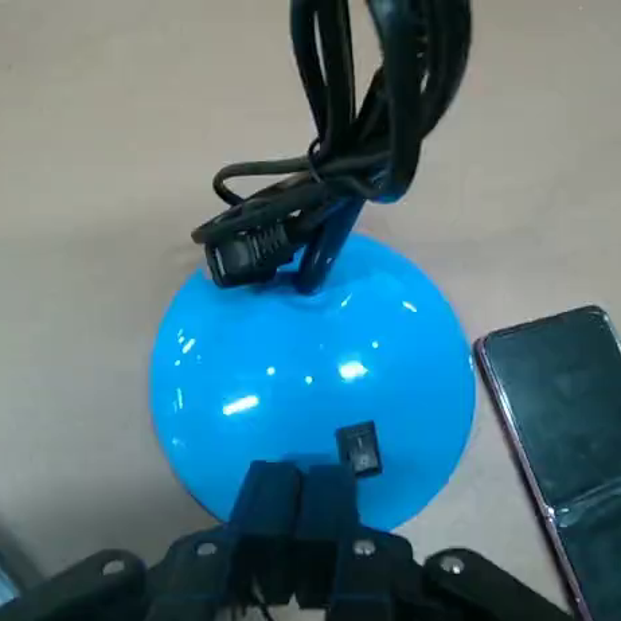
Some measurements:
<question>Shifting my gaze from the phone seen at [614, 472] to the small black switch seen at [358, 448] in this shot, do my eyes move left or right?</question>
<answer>Left</answer>
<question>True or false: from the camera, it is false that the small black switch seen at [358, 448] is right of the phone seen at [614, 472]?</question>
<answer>True</answer>
